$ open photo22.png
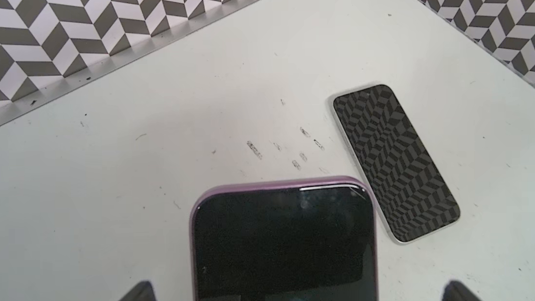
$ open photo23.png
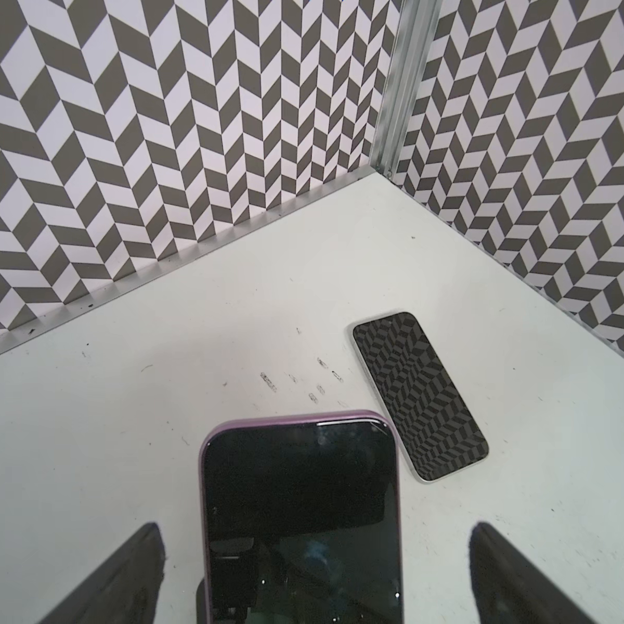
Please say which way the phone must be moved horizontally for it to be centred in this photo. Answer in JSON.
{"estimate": "left"}

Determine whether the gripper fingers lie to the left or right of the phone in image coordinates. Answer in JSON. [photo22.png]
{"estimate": "left"}

